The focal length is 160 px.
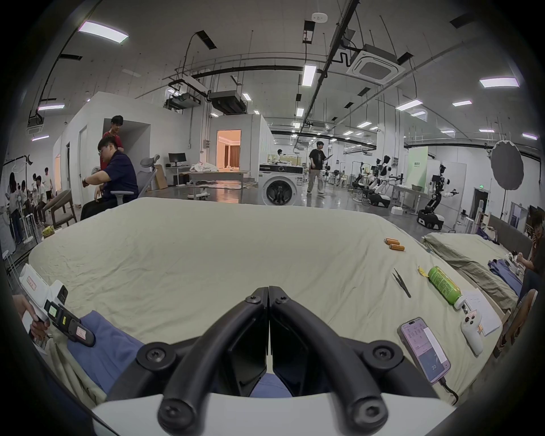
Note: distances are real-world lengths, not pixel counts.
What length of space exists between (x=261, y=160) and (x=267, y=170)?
5.250 meters

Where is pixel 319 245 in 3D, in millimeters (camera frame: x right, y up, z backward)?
(175, -101, -575)

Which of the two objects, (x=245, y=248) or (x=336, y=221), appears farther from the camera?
(x=336, y=221)

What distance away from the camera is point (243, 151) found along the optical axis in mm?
6632

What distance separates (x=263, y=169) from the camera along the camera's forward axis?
2.052m

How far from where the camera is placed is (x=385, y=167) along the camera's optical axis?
12.434 ft

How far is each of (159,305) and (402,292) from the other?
605 mm

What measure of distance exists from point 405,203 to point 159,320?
665.4 centimetres

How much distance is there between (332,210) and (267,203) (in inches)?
48.86

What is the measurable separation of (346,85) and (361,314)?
8738mm

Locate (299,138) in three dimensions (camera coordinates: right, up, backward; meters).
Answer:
(1.348, 4.001, -7.435)

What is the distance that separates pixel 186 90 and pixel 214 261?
720.2 cm

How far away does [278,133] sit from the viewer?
7.577m

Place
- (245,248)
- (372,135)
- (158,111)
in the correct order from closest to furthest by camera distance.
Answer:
(245,248), (158,111), (372,135)

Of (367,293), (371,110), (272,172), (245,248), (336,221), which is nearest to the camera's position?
(367,293)

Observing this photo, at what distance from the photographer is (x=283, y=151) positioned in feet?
25.220

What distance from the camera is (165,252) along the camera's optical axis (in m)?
0.456

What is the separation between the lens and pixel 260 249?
53.2 centimetres

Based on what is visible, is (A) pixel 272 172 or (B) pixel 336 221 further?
(A) pixel 272 172

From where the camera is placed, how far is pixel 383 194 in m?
4.403

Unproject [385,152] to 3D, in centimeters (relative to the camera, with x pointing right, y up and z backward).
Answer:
(475.4, 277.3, -531.9)

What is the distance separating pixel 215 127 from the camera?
20.665 feet

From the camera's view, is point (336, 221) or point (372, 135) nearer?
point (336, 221)
